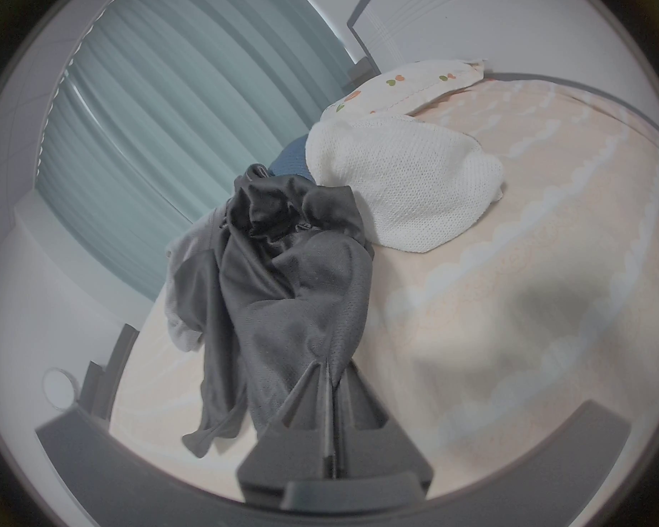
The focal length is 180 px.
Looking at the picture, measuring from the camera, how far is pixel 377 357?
99 mm

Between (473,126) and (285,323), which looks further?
(473,126)

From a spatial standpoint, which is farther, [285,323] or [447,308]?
[285,323]

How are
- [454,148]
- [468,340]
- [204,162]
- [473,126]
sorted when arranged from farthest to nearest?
[204,162] > [473,126] > [454,148] > [468,340]

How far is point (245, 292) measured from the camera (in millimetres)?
152

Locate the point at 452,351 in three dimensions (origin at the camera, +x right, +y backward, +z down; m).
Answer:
(0.063, -0.078, 0.045)

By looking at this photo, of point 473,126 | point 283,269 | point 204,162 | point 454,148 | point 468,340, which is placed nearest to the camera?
point 468,340

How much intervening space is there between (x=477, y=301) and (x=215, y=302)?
0.691 feet

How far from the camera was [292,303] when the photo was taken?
126mm

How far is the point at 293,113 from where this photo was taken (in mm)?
986

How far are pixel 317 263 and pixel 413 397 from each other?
99 mm

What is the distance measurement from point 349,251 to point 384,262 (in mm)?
40

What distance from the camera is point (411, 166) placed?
4.22 inches

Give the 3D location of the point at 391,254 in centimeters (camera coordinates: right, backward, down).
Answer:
(4.8, -14.0, -0.7)

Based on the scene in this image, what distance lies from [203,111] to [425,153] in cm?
149.2

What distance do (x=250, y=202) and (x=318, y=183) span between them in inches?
3.27

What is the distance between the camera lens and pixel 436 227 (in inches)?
4.53

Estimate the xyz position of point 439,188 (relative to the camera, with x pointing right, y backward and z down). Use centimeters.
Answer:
(7.3, -10.7, -5.0)

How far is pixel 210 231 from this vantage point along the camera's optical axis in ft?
0.83

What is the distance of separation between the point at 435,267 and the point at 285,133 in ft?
4.42

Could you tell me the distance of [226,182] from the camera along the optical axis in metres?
1.21

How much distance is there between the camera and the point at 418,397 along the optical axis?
0.07 meters

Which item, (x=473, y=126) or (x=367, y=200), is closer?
(x=367, y=200)
